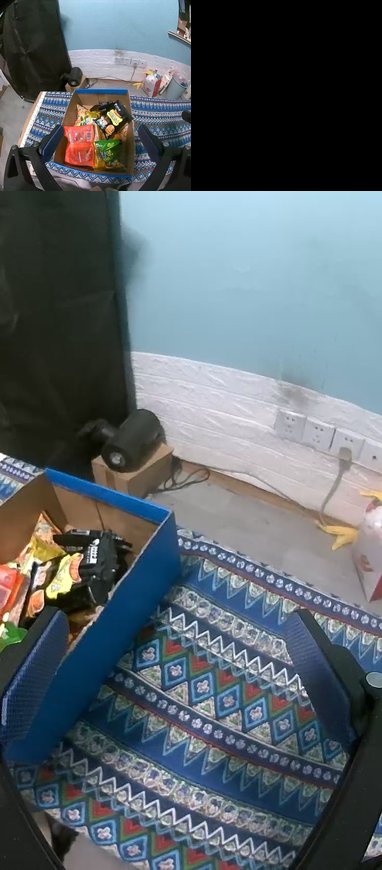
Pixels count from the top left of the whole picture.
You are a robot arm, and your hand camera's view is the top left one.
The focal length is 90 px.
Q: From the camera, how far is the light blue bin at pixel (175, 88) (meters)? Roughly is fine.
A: Estimated at 0.68 m.
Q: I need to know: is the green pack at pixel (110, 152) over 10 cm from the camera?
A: Yes.
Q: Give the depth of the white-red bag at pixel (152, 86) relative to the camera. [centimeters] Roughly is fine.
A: Roughly 74 cm.
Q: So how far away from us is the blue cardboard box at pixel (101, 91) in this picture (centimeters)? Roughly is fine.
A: The blue cardboard box at pixel (101, 91) sits about 37 cm away.
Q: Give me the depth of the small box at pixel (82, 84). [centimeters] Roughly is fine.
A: It's roughly 97 cm from the lens.
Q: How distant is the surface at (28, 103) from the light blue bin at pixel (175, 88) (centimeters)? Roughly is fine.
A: approx 183 cm
